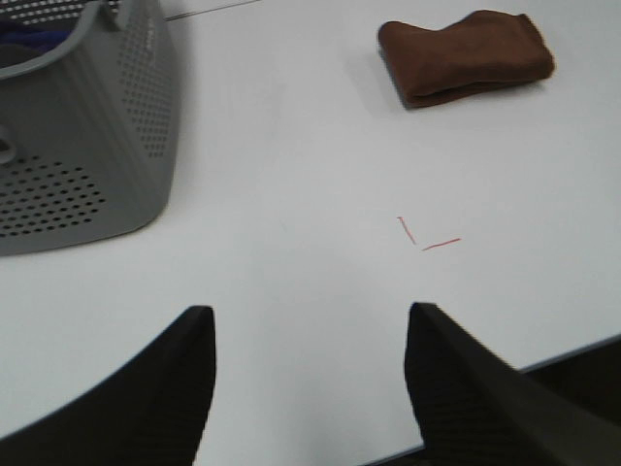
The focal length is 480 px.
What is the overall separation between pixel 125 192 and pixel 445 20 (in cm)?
45.7

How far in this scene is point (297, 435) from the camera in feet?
1.11

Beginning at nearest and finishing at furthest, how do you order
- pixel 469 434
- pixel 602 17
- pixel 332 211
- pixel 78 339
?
pixel 469 434 → pixel 78 339 → pixel 332 211 → pixel 602 17

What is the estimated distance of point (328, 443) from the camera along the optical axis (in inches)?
13.12

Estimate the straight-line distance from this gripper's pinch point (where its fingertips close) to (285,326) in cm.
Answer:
27.3

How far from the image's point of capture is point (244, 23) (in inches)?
25.53

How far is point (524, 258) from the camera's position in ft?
1.34

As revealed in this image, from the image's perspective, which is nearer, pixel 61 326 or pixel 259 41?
pixel 61 326

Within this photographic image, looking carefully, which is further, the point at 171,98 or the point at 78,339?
the point at 171,98

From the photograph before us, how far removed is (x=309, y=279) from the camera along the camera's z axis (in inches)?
16.16

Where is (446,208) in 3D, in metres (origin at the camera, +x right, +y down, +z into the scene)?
(0.128, -0.003, 0.446)

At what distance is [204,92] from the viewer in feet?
1.86

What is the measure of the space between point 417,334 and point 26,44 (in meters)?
0.62

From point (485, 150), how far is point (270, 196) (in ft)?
0.73

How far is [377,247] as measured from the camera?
42.5cm

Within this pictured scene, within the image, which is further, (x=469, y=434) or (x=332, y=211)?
(x=332, y=211)

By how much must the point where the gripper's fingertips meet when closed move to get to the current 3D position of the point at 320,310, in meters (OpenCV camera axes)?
(0.010, 0.049, 0.272)

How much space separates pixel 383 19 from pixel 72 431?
64.5 centimetres

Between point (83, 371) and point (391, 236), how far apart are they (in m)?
0.28

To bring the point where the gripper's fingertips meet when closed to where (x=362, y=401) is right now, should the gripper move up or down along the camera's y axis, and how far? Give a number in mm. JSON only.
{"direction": "down", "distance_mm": 105}

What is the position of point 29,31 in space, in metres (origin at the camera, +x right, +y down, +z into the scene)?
(-0.335, -0.216, 0.580)

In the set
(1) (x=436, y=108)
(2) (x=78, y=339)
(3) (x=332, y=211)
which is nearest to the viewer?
(2) (x=78, y=339)

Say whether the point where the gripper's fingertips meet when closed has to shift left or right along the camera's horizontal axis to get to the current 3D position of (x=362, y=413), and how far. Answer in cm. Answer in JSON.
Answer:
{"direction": "right", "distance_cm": 3.8}

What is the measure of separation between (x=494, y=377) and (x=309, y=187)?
39.2 cm

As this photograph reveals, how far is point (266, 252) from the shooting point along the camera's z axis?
429 mm

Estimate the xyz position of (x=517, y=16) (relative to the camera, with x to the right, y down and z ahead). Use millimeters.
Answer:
(241, -226, 557)

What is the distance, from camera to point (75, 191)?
0.38 metres
